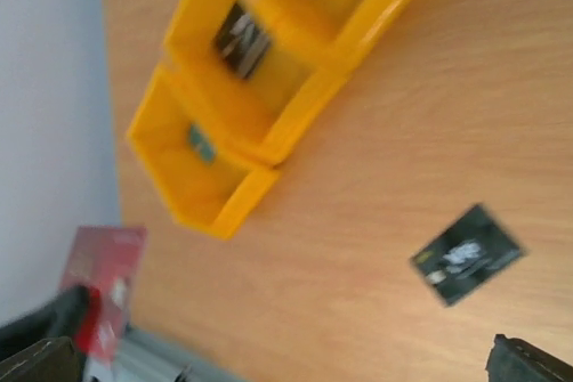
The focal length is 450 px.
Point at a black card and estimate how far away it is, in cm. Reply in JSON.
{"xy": [476, 249], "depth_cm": 36.8}
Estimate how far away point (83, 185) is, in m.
0.775
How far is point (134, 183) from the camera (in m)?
0.708
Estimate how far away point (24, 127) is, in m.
0.698
